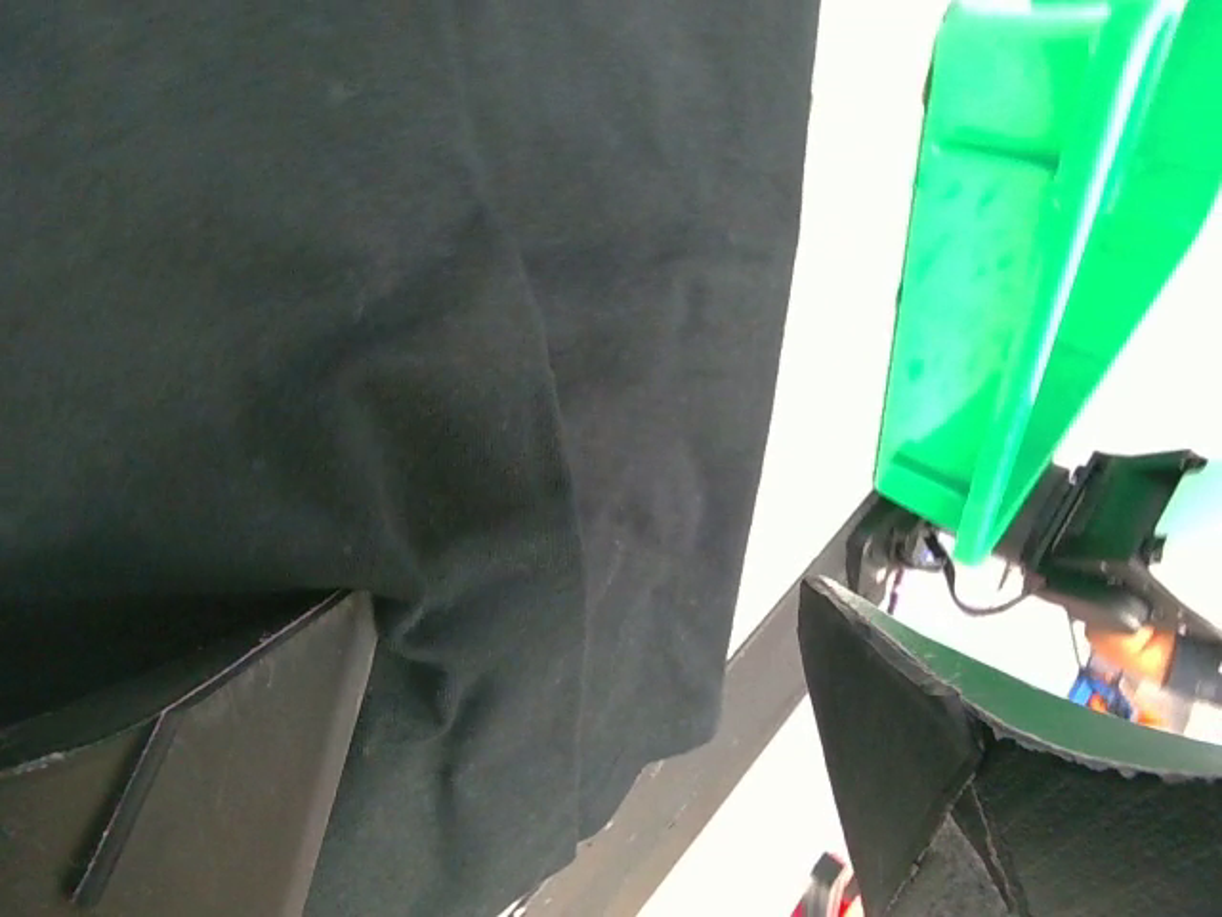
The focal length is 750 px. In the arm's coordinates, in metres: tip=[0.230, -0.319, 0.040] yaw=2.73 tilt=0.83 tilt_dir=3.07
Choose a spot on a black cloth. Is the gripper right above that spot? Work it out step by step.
Black cloth: at (392, 297)
Where the gripper would land: (503, 532)
Gap right in the picture ≈ -0.015 m
Gap up in the picture ≈ 0.057 m
Picture right, in the arm's axes = (cos(yaw), sin(yaw)) = (cos(2.73), sin(2.73)) = (-0.916, 0.400)
Picture up, in the arm's axes = (-sin(yaw), cos(yaw)) = (-0.400, -0.916)
Move = gap right × picture right + gap up × picture up = -0.015 × (-0.916, 0.400) + 0.057 × (-0.400, -0.916) = (-0.009, -0.058) m
New position = tip + move = (0.230, -0.319) + (-0.009, -0.058) = (0.221, -0.377) m
Distance to move = √((-0.009)² + (-0.058)²) = 0.059 m
Lined up (within 0.02 m)? 0.059 ≥ 0.02, so no
